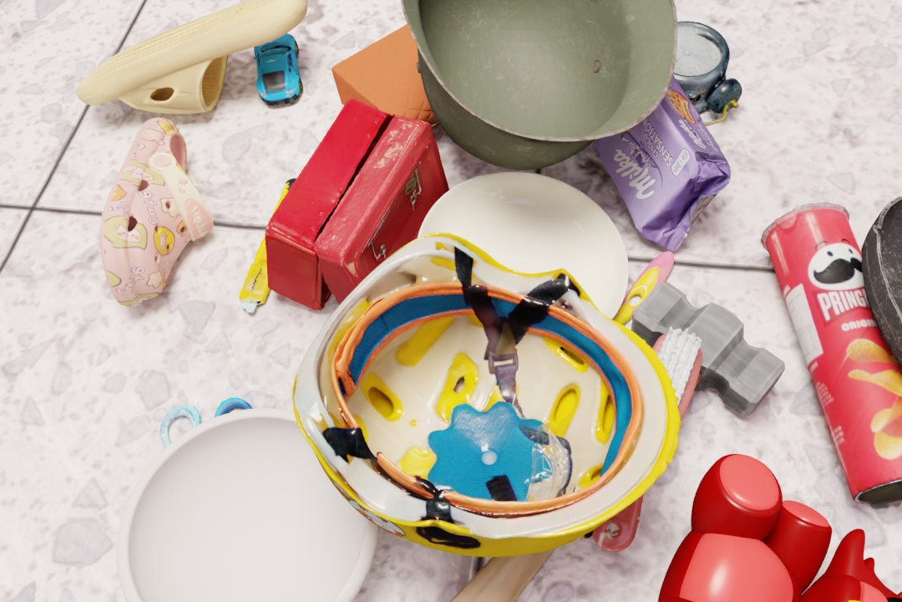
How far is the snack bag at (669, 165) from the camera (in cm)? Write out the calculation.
Edge pixels: (604, 138), (677, 249)
Physical size parallel to the image plane ≈ 12.2 cm
Apparent size = √((677 − 604)² + (249 − 138)²) = 133 px
Focal length ≈ 770 px
Depth = focal length × physical size ÷ apparent size = 770 × 12.2 ÷ 133 = 70.6 cm
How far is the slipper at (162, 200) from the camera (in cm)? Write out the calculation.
Edge pixels: (185, 145), (115, 299)
Physical size parallel to the image plane ≈ 15.7 cm
Apparent size = √((185 − 115)² + (299 − 145)²) = 169 px
Depth = focal length × physical size ÷ apparent size = 770 × 15.7 ÷ 169 = 71.5 cm
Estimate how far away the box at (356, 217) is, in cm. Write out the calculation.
Edge pixels: (414, 118), (292, 300)
Physical size parallel to the image plane ≈ 18.9 cm
Apparent size = √((414 − 292)² + (300 − 118)²) = 219 px
Depth = focal length × physical size ÷ apparent size = 770 × 18.9 ÷ 219 = 66.5 cm
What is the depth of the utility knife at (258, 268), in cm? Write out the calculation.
Edge pixels: (295, 178), (244, 310)
Physical size parallel to the image plane ≈ 13.3 cm
Apparent size = √((295 − 244)² + (310 − 178)²) = 142 px
Depth = focal length × physical size ÷ apparent size = 770 × 13.3 ÷ 142 = 72.1 cm
